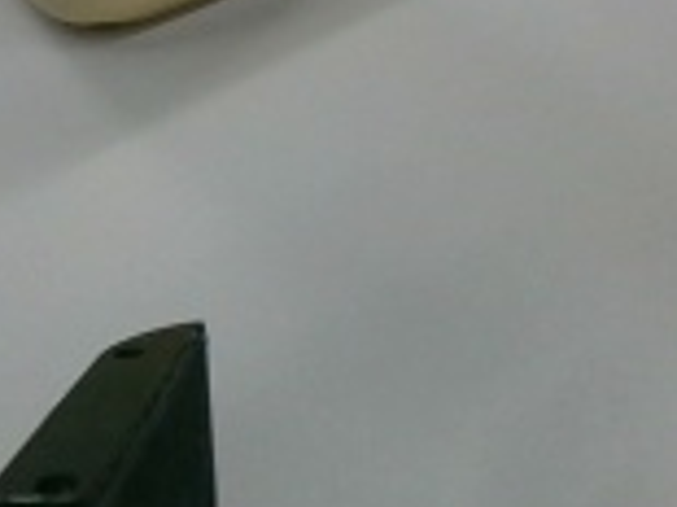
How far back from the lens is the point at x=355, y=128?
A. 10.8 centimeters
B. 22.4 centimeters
B
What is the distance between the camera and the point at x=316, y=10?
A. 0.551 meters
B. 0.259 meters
B
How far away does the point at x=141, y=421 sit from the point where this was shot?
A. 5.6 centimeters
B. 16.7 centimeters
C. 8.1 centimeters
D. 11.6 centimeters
C
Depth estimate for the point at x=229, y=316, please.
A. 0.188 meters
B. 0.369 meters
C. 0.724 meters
A
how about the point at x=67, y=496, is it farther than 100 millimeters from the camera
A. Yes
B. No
B
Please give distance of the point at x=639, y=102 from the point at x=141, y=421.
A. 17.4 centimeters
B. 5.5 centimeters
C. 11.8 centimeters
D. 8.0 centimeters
A
